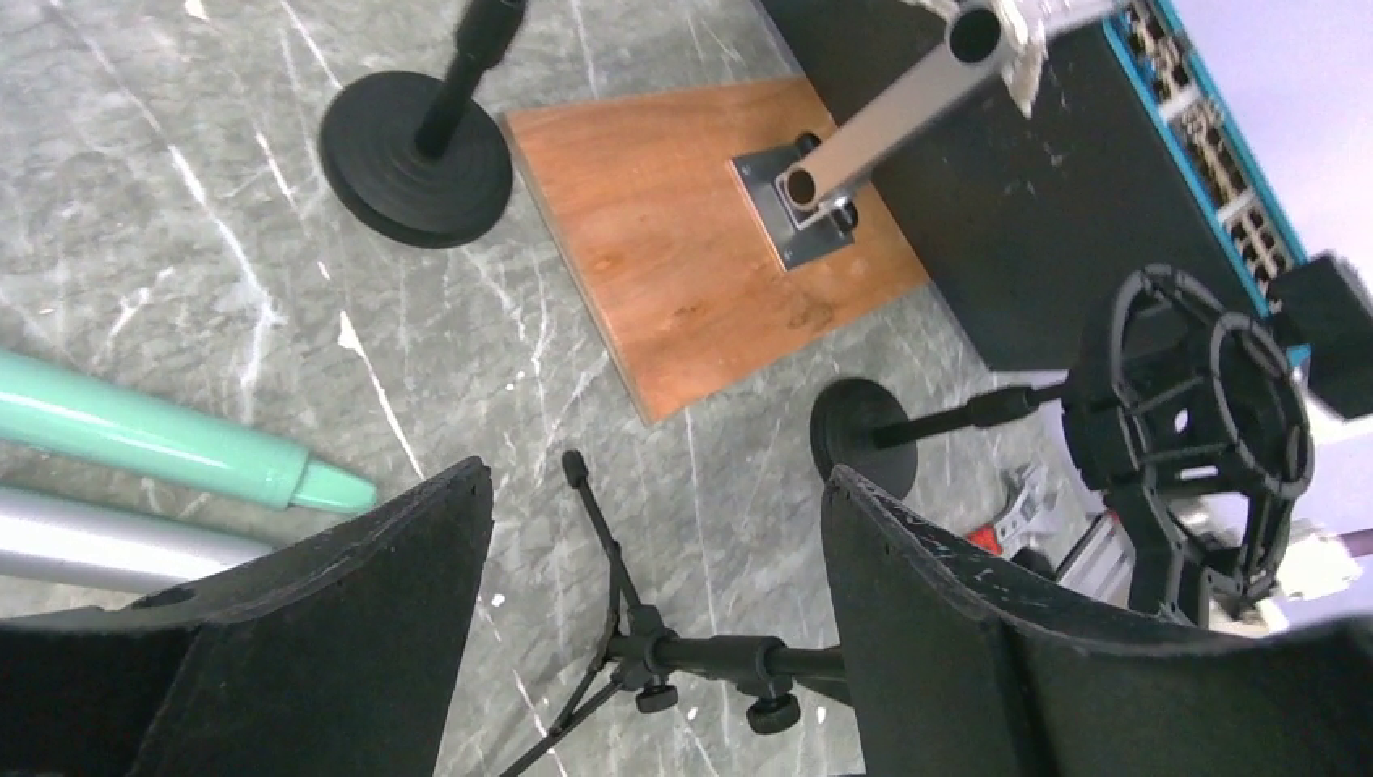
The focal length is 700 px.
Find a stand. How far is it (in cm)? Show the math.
Position in the image: (412, 144)
Endpoints: (326, 113), (495, 125)
Size in the image = sqrt((495 - 326)**2 + (125 - 113)**2) = 169 px
Physical size ~ 9.5 cm
Depth = focal length * physical size / size in the image = 700 * 9.5 / 169 = 39.3 cm
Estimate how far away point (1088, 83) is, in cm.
39.5
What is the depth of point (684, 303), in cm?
48.8
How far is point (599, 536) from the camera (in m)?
0.413
